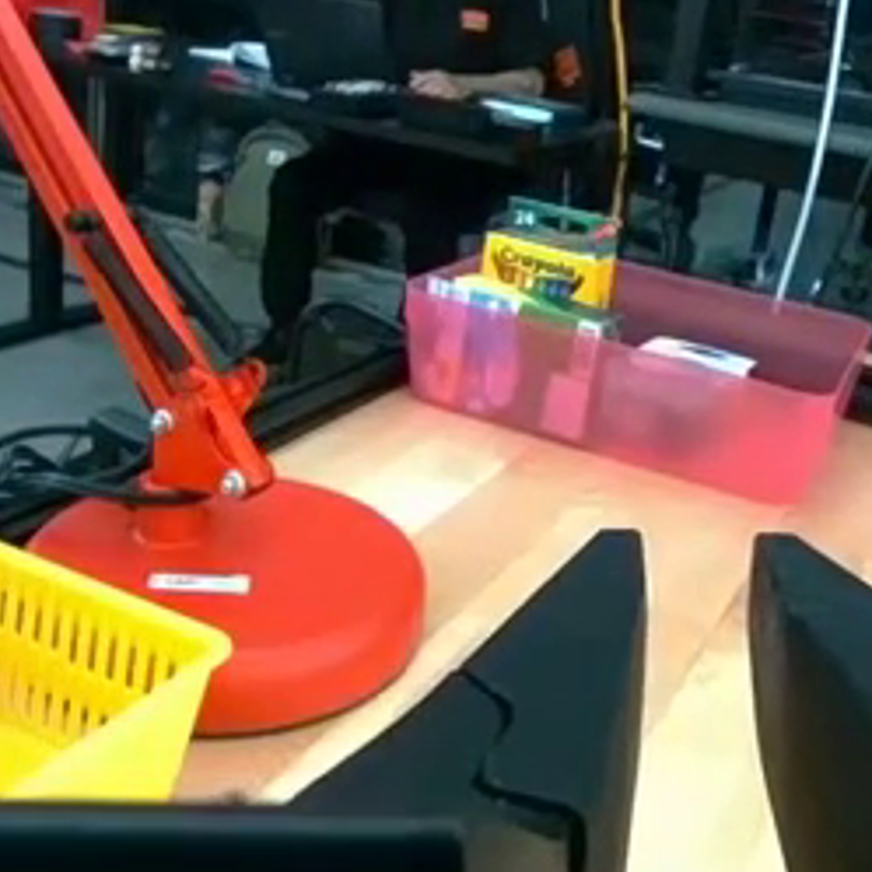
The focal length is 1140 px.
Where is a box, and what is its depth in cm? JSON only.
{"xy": [562, 383], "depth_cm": 63.3}
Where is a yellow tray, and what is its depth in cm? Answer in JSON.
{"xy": [57, 670], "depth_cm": 34.4}
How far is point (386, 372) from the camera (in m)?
0.679
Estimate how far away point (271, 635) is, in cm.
38.1
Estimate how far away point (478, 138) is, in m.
2.114
